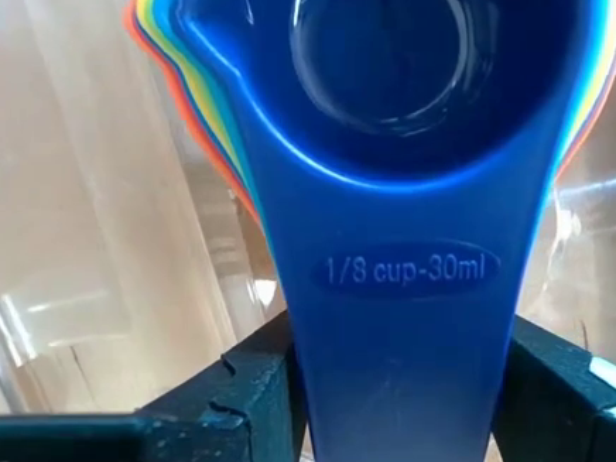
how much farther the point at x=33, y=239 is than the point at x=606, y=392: 3.7 in
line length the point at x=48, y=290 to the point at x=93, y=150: 1.9 in
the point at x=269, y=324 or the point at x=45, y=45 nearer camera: the point at x=269, y=324
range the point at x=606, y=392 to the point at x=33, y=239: 6.3 in
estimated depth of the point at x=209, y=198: 5.9 in
